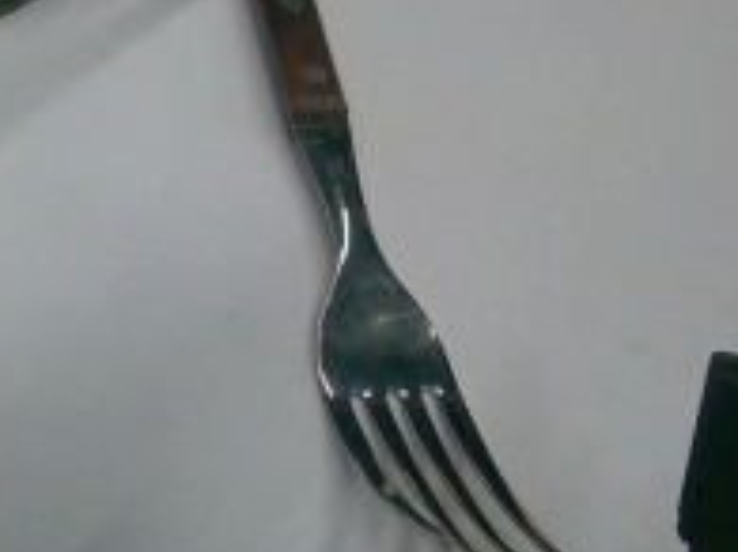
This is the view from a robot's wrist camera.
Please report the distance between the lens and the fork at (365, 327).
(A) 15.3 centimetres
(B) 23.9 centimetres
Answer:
A
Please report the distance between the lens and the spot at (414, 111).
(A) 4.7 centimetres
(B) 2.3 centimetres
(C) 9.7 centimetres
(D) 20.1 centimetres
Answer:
D
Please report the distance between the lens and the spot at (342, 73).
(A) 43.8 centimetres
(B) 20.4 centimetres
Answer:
B
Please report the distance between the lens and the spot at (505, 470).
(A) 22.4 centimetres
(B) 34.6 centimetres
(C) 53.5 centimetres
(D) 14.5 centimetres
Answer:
D
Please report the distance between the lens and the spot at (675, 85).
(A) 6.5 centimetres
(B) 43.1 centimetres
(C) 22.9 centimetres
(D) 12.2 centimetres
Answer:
C
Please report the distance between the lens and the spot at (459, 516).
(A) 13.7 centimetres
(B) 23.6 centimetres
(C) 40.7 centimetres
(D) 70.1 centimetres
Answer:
A
